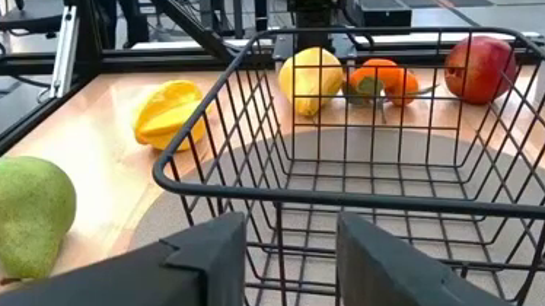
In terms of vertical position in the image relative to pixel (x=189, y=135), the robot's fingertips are further down.
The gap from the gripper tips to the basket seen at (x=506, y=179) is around 15.4 in.
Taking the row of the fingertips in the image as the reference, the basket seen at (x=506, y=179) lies above it.
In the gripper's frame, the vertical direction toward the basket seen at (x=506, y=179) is down.
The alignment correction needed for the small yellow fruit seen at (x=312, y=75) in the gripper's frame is 2.3 in right and 1.6 in down.
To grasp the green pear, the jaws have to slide left.
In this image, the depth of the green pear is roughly 13.2 in.
